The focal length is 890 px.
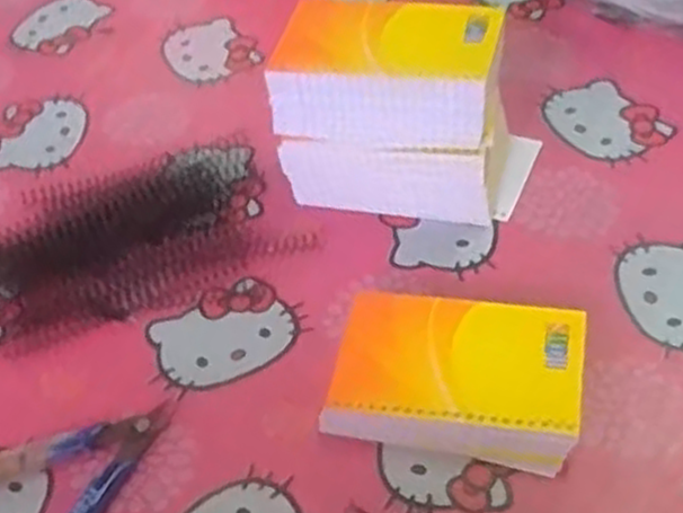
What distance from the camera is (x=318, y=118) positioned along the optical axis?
551 mm

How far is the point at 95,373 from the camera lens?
0.53 meters

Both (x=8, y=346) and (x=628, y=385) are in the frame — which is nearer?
(x=628, y=385)

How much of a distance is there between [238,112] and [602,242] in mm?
290

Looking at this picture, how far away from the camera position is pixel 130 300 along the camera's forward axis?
1.841 ft

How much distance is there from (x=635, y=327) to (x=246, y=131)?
0.31 m

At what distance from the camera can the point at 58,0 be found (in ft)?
2.69

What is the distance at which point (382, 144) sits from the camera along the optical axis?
554mm

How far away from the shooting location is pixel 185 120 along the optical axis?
68.1cm

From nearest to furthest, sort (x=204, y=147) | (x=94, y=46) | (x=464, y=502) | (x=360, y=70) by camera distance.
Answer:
(x=464, y=502)
(x=360, y=70)
(x=204, y=147)
(x=94, y=46)

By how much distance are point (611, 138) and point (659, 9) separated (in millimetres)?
108

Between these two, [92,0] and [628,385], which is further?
[92,0]

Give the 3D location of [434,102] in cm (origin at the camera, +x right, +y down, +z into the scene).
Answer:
(5.5, -9.0, 52.3)

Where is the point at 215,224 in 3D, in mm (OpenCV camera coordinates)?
(-83, -21, 598)

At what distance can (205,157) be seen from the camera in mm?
645

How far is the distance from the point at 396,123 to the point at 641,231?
0.17m

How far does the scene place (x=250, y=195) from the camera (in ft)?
2.02

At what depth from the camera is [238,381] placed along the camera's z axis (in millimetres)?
514

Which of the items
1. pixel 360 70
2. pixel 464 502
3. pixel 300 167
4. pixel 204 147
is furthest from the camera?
pixel 204 147

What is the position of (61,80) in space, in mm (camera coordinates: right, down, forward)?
(-226, -142, 738)

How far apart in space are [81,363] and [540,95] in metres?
0.37

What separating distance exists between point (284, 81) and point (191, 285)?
0.459 ft

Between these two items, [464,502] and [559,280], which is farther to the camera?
[559,280]
